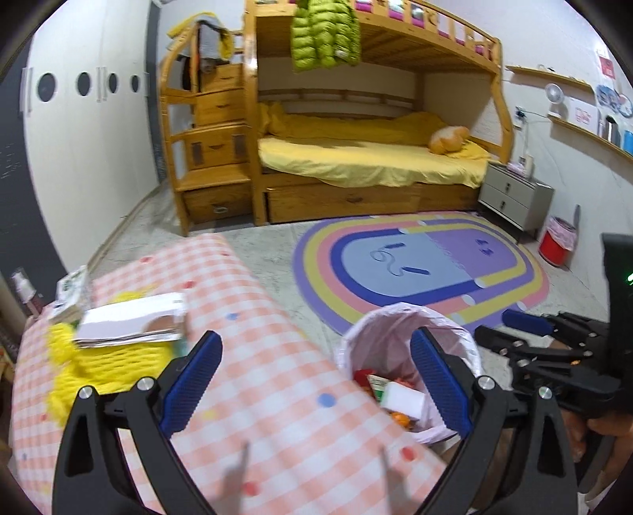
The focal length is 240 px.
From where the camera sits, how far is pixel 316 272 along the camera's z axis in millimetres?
988

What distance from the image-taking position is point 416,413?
1.430 ft

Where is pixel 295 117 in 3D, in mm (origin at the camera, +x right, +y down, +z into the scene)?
(-194, -1408, 1980)

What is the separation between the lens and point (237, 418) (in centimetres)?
15.9

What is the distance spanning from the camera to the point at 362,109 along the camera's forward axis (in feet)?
7.398

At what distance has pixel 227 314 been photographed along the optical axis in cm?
25.0

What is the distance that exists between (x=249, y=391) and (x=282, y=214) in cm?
118.5

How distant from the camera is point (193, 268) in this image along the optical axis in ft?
1.037

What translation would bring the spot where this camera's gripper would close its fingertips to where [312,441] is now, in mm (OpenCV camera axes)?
(-2, 93, 17)

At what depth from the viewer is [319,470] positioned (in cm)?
12.8

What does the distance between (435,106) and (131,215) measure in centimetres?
318.9

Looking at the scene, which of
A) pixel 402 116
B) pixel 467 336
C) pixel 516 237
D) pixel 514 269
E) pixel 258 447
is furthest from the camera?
pixel 402 116

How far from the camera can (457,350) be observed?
39.6 cm

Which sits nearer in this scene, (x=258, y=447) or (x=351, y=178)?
(x=258, y=447)

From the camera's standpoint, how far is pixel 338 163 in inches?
45.83

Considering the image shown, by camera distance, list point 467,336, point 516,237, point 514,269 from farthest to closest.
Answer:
point 516,237 > point 514,269 > point 467,336

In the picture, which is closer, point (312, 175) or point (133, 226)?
point (312, 175)

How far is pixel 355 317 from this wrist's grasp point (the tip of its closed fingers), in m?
0.692

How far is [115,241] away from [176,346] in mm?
1644

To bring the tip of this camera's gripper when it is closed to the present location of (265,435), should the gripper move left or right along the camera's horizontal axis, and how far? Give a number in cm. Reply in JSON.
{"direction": "left", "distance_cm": 3.8}

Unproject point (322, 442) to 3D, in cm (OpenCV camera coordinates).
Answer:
(0.5, 12.9, 14.7)

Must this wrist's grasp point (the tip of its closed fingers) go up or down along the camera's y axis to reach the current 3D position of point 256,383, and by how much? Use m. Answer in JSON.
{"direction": "down", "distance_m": 0.063}

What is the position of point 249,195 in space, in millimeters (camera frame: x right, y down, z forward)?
(-376, -403, 1294)

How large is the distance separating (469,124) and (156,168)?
10.095ft

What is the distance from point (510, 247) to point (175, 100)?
2.153 meters

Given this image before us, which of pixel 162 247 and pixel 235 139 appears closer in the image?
pixel 162 247

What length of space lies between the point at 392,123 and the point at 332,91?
2.386 ft
